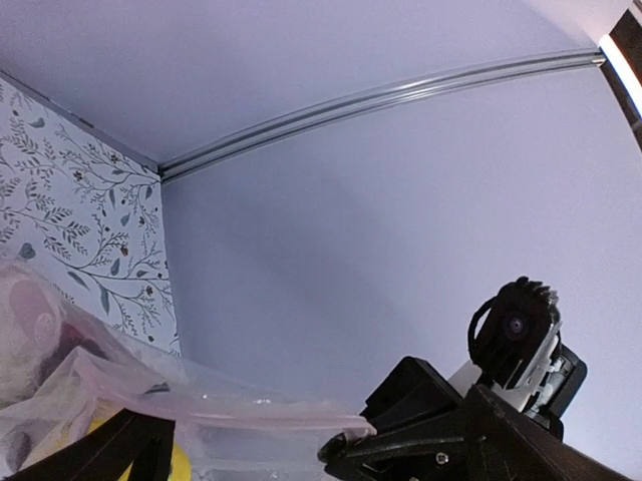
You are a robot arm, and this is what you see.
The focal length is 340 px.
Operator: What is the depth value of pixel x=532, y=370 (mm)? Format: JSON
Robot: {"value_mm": 141}
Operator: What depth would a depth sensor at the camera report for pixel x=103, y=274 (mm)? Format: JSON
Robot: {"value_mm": 387}
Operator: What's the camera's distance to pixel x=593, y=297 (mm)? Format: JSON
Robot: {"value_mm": 446}
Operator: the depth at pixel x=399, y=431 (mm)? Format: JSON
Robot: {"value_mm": 132}
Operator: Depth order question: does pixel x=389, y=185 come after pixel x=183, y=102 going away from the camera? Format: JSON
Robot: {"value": true}
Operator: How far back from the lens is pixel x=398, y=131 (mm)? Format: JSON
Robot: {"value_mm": 564}
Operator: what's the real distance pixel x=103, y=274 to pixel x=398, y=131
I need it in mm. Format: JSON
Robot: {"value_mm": 512}
